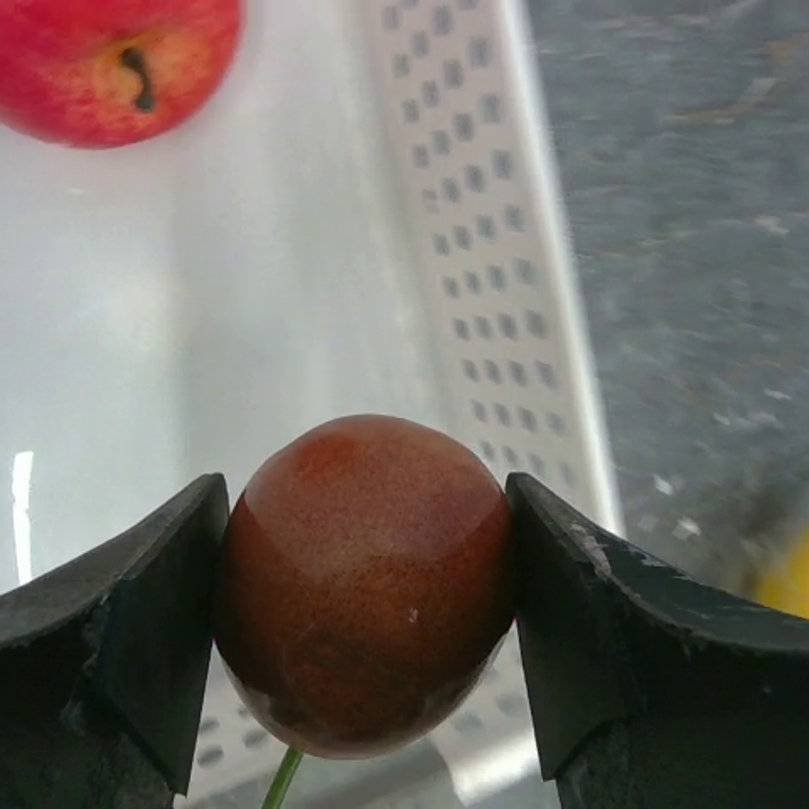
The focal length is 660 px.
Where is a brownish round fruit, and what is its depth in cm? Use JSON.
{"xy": [366, 582], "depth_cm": 10.7}
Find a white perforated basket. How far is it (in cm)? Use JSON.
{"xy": [484, 253], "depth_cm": 19.9}
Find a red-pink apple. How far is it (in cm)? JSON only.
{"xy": [81, 58], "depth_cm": 15.3}
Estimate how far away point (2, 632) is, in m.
0.07
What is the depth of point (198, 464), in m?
0.23
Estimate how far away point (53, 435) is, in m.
0.21
